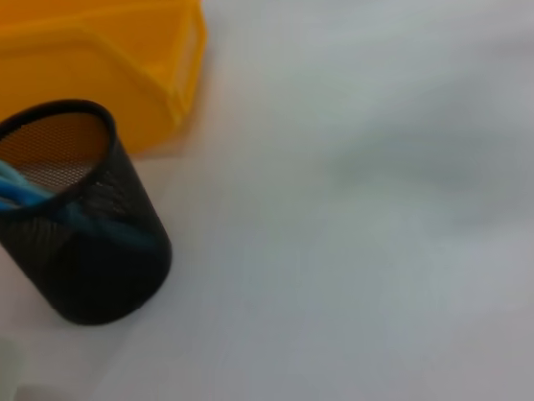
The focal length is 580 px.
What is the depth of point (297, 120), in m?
0.426
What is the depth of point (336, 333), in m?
0.300
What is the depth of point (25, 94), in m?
0.390
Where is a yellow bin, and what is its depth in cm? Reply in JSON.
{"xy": [97, 34], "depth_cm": 35.2}
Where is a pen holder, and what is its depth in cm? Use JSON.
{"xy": [92, 245], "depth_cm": 29.3}
